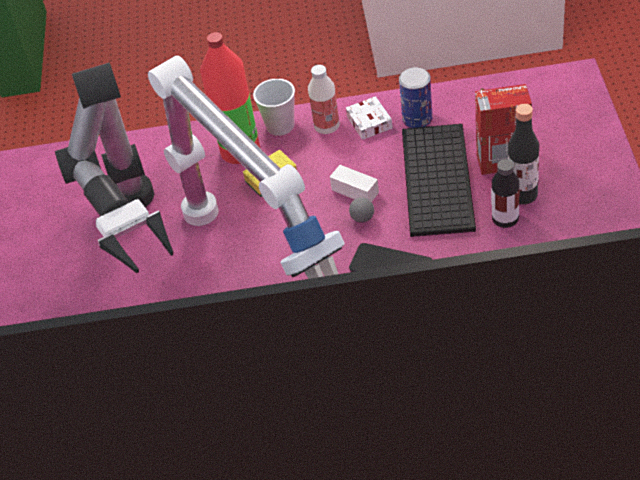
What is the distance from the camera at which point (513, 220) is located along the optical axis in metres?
2.347

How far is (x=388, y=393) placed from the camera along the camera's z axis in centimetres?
216.1

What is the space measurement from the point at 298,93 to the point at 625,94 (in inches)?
40.29

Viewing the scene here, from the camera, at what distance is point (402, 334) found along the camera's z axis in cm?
203.5

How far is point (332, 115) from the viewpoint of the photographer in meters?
2.561

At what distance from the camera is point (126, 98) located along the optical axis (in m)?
3.931

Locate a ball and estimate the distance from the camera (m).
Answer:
(361, 210), 2.374 m

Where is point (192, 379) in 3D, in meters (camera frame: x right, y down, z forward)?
(-0.220, 0.241, 2.068)

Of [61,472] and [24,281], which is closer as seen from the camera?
[61,472]

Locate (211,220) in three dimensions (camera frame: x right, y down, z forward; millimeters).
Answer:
(-222, -40, 2453)

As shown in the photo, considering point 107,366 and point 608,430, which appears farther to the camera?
point 608,430

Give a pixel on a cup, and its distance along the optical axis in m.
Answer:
(276,105), 2.527 m

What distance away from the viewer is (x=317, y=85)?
2.504 meters

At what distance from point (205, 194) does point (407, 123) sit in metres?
0.470

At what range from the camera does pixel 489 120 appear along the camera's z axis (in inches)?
92.39

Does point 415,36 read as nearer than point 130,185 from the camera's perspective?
No

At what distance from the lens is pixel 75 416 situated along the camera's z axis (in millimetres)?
2113

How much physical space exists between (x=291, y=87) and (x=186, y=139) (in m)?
0.368

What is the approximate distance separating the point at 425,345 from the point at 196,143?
62.1cm
